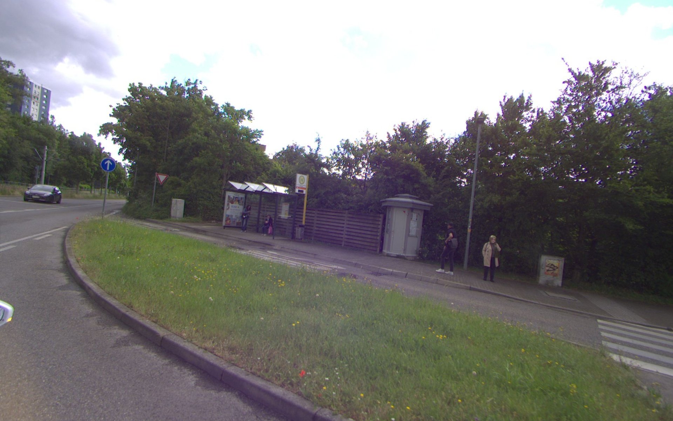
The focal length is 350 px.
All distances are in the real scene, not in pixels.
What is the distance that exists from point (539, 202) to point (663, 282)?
5.74 metres

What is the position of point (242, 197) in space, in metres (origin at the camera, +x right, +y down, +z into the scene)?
(-5.92, -1.32, 21.47)

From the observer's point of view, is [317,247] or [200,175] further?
[200,175]

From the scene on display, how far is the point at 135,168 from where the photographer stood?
3523 cm

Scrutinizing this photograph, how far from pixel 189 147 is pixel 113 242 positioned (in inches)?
788

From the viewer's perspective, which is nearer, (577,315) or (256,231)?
(577,315)

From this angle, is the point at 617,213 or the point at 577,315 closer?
the point at 577,315

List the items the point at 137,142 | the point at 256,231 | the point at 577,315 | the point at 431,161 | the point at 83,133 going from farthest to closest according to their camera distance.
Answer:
the point at 83,133
the point at 137,142
the point at 256,231
the point at 431,161
the point at 577,315

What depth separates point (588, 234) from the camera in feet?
49.7

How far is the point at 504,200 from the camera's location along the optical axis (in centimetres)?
1479

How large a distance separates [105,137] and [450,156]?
3371 cm

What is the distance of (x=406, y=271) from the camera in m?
11.8

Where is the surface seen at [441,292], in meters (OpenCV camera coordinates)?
(2.82, 1.90, 9.40)

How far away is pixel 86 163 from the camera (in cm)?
5830

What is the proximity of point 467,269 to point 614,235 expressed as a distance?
6.17 metres

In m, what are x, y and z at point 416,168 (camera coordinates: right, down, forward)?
(3.65, -2.29, 16.09)

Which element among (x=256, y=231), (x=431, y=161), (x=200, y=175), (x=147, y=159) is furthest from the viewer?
(x=147, y=159)

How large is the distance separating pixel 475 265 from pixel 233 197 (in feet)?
46.3

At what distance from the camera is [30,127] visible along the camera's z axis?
7651 cm

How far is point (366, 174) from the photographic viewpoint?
63.9 feet

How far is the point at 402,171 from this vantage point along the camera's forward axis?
16.9m

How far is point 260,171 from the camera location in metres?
27.6

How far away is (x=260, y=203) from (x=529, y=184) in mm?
14123
